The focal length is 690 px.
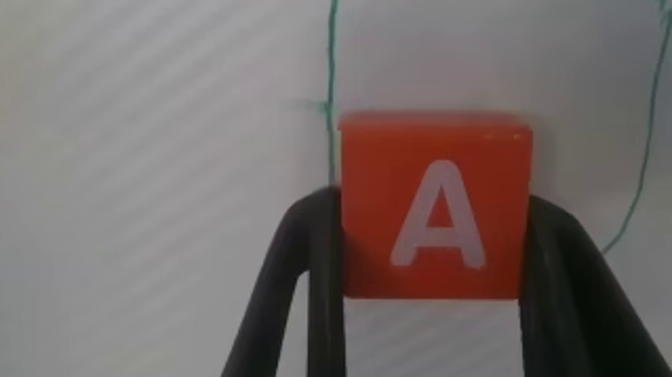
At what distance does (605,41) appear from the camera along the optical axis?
116 millimetres

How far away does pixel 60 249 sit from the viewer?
0.138 m

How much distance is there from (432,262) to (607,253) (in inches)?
1.58

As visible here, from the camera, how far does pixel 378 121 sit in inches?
4.50

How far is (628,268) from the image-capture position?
0.130m

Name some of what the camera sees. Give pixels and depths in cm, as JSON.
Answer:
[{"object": "pen-drawn square", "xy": [630, 17], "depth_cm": 11.4}, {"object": "block", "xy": [435, 205], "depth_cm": 11.1}]

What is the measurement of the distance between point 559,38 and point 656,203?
0.037m

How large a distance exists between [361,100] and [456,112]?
0.017 m

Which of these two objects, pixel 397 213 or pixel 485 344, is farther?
pixel 485 344

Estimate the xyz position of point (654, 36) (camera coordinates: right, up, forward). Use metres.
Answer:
(0.054, 0.026, 0.115)

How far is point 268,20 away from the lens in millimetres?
120

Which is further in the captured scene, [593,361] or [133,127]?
[133,127]

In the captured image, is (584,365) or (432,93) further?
(432,93)

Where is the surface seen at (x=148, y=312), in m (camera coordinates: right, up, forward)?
(-0.039, -0.026, 0.142)

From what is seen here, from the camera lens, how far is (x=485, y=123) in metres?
0.111

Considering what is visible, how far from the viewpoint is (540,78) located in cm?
11.9

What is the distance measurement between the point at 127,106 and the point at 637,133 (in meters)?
0.092

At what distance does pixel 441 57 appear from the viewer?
0.391 ft
